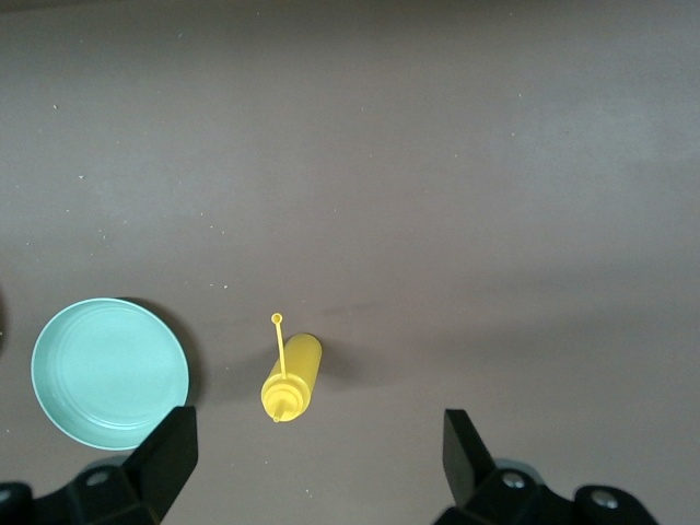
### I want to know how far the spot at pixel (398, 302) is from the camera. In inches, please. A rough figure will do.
21 inches

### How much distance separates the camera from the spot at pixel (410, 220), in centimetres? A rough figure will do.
52 centimetres

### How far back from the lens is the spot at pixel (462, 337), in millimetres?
534 millimetres

